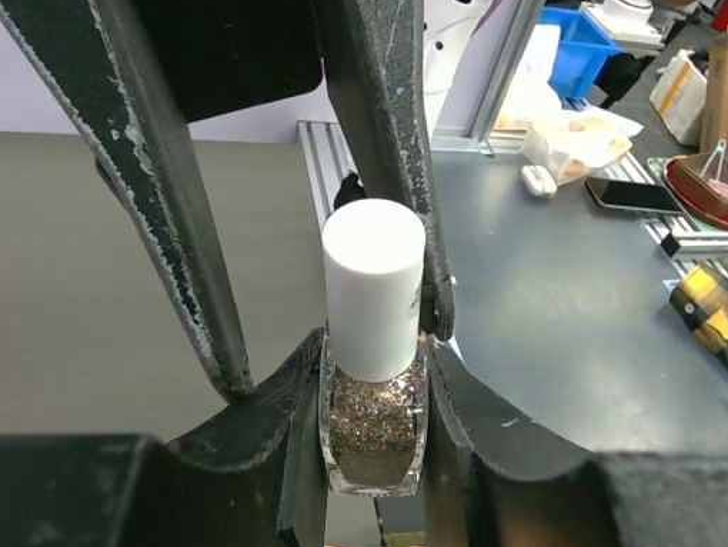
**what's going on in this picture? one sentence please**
a dark robotic gripper is holding a small glittery bottle with a white cap above a grey work table with some clutter at the far side.

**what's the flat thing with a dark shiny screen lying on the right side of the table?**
it's a smartphone.

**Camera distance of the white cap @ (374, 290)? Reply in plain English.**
It's about 3.1 inches away.

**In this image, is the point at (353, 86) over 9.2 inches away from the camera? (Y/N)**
N

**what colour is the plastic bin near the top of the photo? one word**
blue

